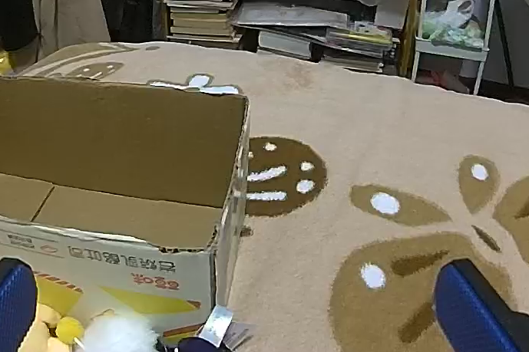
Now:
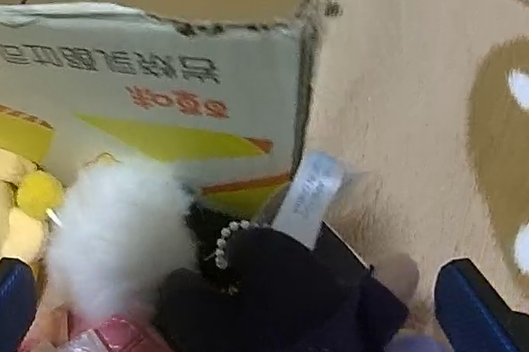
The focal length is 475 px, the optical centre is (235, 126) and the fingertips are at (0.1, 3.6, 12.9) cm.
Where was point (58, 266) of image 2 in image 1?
out of view
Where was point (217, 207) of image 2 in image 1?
[171, 345]
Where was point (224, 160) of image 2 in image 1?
[176, 314]
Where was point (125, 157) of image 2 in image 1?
[122, 312]
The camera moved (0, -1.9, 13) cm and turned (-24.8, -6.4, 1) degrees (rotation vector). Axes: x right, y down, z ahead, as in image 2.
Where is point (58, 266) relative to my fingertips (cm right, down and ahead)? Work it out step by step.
In image 1: out of view, so can't triangulate
Depth by eye ≈ 13.5 cm
Right of the camera ≈ -5.5 cm
Down from the camera ≈ 4.3 cm
Offset = (right, down, depth) - fingertips = (-5.5, 4.3, 13.5) - (0.1, 3.6, 12.9) = (-5.6, 0.7, 0.6) cm
Between the fingers? no
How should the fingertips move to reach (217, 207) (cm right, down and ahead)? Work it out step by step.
In image 1: (171, 345)
Lens distortion: too large to triangulate
Depth by eye ≈ 16.5 cm
Right of the camera = (x - centre x) · depth / focal length = (217 - 235) · 16.5 / 475 = -0.6 cm
Down from the camera = (y - centre y) · depth / focal length = (207 - 126) · 16.5 / 475 = 2.8 cm
Offset = (right, down, depth) - fingertips = (-0.6, 2.8, 16.5) - (0.1, 3.6, 12.9) = (-0.7, -0.8, 3.6) cm
Between the fingers? no
